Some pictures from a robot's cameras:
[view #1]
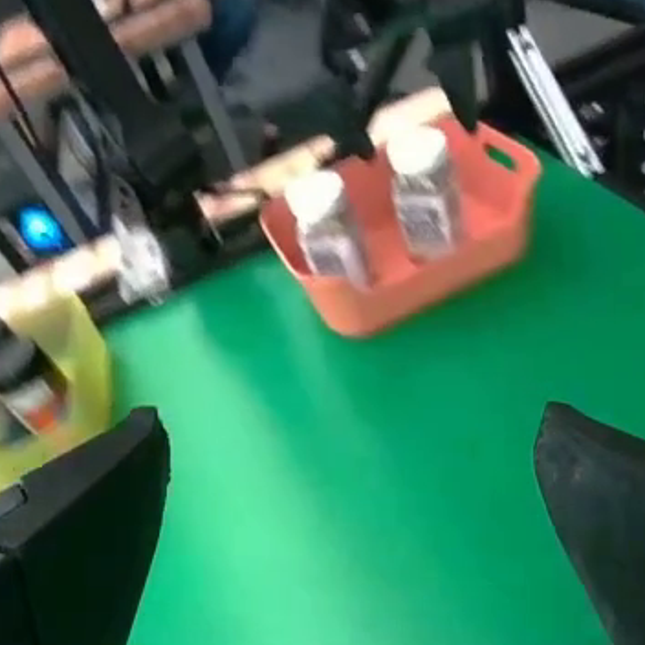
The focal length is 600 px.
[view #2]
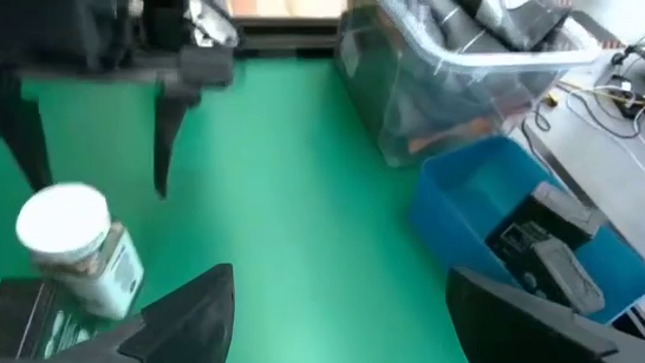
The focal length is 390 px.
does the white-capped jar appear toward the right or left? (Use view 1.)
right

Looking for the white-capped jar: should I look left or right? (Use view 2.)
left

